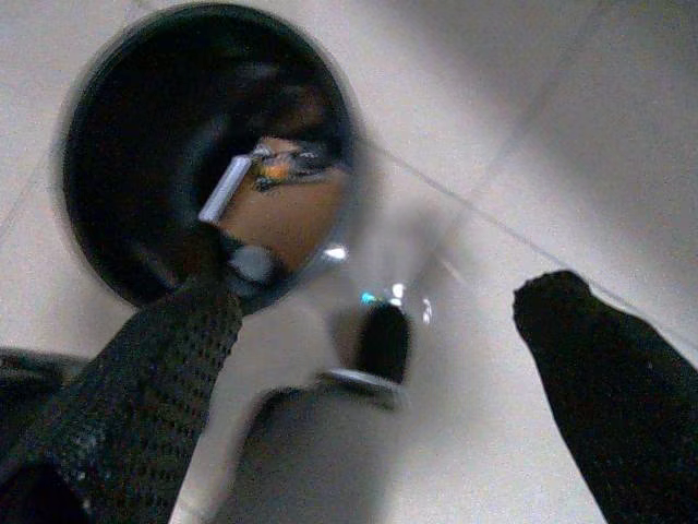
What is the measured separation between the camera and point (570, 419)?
0.264ft

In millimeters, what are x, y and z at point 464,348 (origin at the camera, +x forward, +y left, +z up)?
(574, -149, -119)

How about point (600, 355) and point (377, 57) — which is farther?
point (377, 57)

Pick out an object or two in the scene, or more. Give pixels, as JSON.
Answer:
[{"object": "bin", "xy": [130, 165]}]

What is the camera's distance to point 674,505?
0.200 feet

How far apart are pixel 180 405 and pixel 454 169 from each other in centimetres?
54.2

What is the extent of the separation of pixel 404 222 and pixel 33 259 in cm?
53.7

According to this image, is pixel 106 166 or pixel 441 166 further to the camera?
pixel 441 166

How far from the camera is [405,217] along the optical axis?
1.895 ft

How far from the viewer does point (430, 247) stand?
22.82 inches

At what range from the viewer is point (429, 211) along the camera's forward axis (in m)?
0.577

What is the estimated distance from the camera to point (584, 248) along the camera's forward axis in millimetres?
553

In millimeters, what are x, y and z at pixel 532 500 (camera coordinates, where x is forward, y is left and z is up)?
(552, -230, -305)

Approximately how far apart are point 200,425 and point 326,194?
461 mm

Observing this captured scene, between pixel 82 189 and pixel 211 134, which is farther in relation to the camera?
pixel 211 134

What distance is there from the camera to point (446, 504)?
56.8 centimetres

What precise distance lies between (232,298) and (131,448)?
44mm

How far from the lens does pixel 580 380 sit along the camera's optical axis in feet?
0.256
